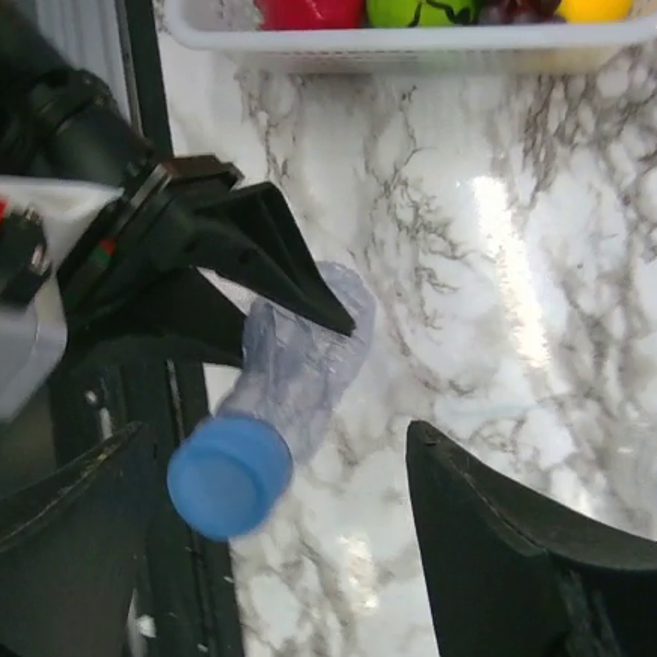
By my estimate, the blue cap is 16.2 cm from the camera.
The lateral move that lines the hand up with the blue cap is 1.4 cm to the left.
